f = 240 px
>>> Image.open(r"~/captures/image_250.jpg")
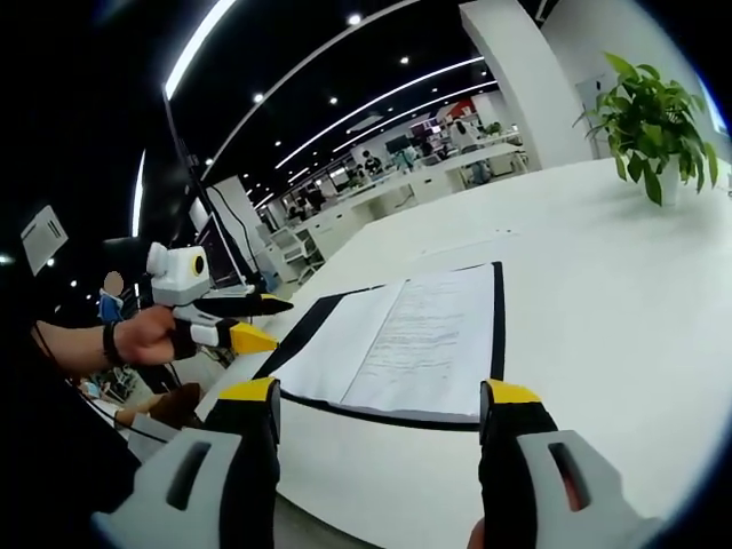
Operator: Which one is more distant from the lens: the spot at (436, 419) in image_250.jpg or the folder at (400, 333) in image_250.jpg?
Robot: folder at (400, 333) in image_250.jpg
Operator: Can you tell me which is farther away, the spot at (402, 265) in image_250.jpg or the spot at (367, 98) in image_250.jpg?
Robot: spot at (367, 98) in image_250.jpg
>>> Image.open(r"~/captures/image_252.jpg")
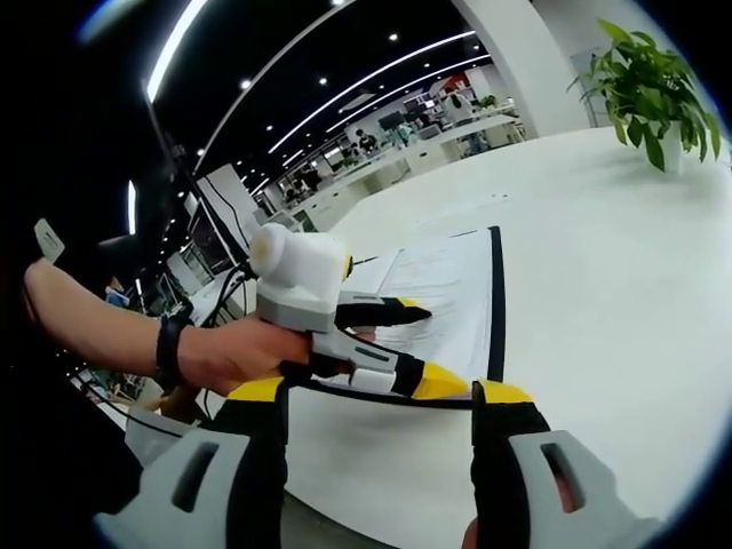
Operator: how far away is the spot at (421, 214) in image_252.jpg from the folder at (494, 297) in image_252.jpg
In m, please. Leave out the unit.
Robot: 0.406
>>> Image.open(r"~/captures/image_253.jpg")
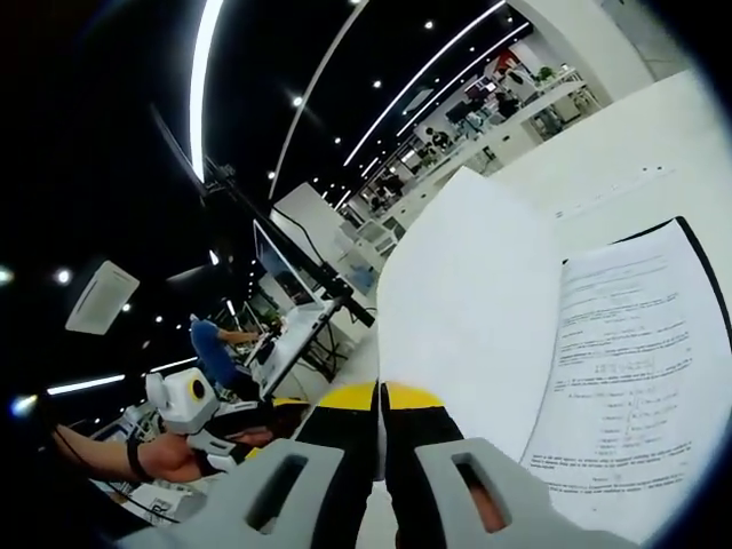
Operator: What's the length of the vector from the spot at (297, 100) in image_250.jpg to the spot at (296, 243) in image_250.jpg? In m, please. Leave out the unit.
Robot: 2.717
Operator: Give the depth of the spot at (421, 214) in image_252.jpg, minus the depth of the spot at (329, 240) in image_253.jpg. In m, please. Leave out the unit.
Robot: -3.894
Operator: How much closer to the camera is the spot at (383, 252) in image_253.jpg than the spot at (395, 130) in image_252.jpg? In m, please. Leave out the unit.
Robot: 1.437
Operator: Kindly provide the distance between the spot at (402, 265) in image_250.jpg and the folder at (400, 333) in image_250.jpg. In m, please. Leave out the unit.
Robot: 0.275
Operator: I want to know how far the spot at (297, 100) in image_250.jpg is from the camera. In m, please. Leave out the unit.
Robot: 3.305
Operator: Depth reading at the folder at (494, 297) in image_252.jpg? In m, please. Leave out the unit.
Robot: 0.267
